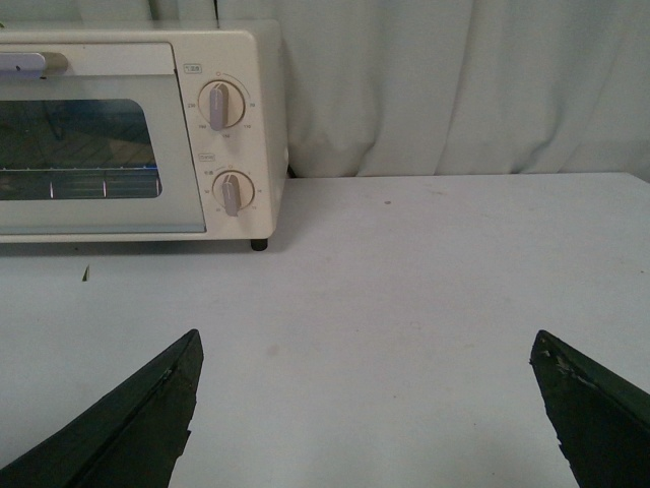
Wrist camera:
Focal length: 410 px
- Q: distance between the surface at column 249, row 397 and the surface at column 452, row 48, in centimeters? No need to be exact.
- 45 cm
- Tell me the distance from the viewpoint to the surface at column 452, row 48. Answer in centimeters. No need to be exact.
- 48 cm
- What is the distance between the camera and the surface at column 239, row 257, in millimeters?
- 410 mm
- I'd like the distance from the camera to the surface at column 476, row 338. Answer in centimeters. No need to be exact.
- 31 cm
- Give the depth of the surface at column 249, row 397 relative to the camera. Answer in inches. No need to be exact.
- 11 in
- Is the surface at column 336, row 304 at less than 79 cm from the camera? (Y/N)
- Y
